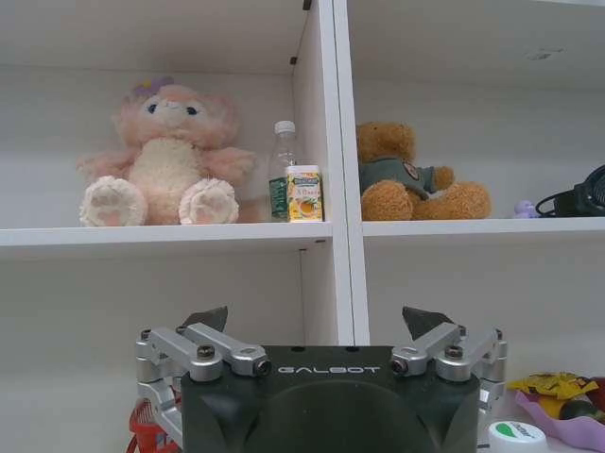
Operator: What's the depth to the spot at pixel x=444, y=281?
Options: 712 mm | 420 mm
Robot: 712 mm
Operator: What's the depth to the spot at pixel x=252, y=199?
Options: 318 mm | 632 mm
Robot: 632 mm
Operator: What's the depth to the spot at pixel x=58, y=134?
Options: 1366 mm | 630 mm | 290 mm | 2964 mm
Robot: 630 mm
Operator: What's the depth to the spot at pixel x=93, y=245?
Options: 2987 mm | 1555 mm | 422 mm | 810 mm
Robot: 422 mm
